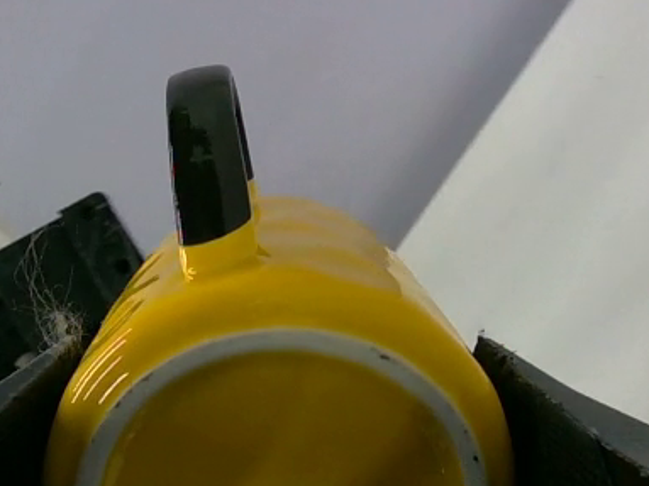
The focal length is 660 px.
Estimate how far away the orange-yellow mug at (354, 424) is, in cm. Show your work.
Actual span ~ 7.2 cm
Edge pixels: (97, 338), (511, 477)
Apparent span = sqrt((511 - 97)**2 + (477 - 338)**2) = 437 px
Depth = focal length * actual span / apparent span = 660 * 7.2 / 437 = 10.9 cm
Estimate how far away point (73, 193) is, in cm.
69.9
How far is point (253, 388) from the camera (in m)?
0.11
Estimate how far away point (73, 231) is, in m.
0.28
